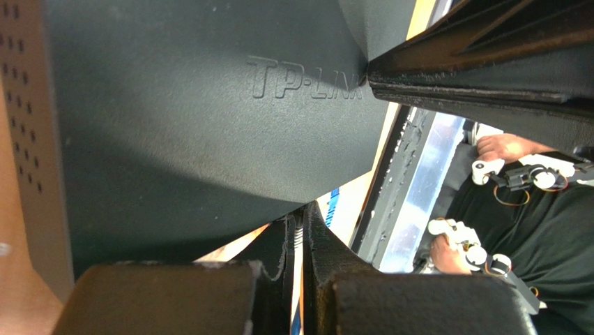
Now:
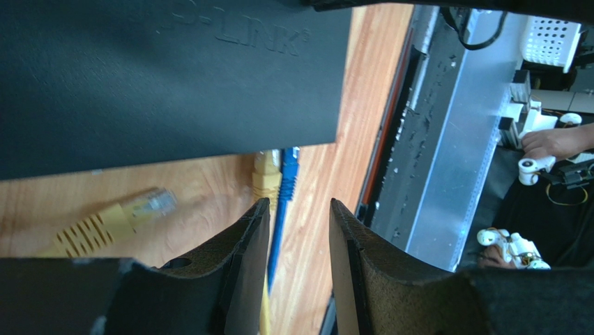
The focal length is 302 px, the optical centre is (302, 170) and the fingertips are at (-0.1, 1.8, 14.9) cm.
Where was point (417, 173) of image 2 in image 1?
[405, 180]
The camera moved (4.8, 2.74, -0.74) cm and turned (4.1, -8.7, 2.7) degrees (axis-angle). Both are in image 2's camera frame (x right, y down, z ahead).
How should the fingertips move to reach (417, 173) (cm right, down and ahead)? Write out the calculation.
In image 1: (405, 180)
Lens distortion: small
Corrected for the turn = (405, 180) rotated by (-4.1, 8.7, -2.7) degrees = (461, 197)
Parallax in x = 461 - 417 = 44 px
Pixels from centre = 461 - 302 = 159 px
Depth = (focal length × move right - pixels from centre × move ahead) / parallax = (302 × 4.8 - 159 × (-0.74)) / 44 = (1449.6 - (-117.66)) / 44 = 1567.26 / 44 = 35.6 cm
Right of the camera = (x - centre x) × depth / focal length = (417 - 302) × 35.6 / 302 = 13.6 cm
Down from the camera = (y - centre y) × depth / focal length = (173 - 170) × 35.6 / 302 = 0.4 cm
From the fingertips = (right, down, depth) - fingertips = (13.6, 0.4, 35.6) - (-0.1, 1.8, 14.9) = (13.7, -1.4, 20.7) cm
Between the fingers? no
